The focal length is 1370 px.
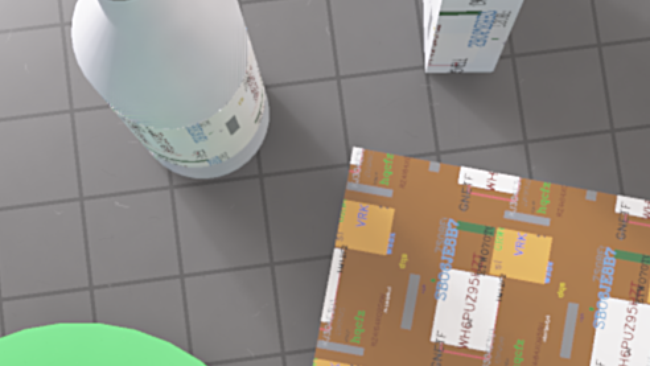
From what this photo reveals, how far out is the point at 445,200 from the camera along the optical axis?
0.770 m

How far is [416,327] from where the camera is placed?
0.760 metres

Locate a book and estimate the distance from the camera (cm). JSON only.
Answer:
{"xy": [515, 308], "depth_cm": 76.0}

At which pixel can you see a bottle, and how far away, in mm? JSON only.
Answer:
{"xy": [167, 48], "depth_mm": 576}

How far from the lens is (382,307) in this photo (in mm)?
762

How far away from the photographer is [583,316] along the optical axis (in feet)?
2.488

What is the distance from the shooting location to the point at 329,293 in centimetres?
76.3
